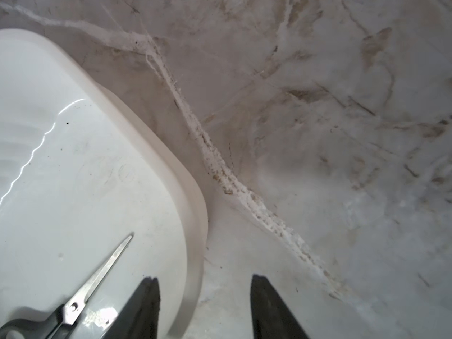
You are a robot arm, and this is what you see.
Does moving the gripper forward 60 millimeters result in the fingertips passing the shallow white plastic tub at pixel [27, 170]? Answer yes or no.

No

To be placed on the shallow white plastic tub at pixel [27, 170], does the scissors at pixel [46, 335] have to go down or up in the frame?

Up

Which sideways direction, as seen in the image, moves the gripper away from the shallow white plastic tub at pixel [27, 170]?

Right

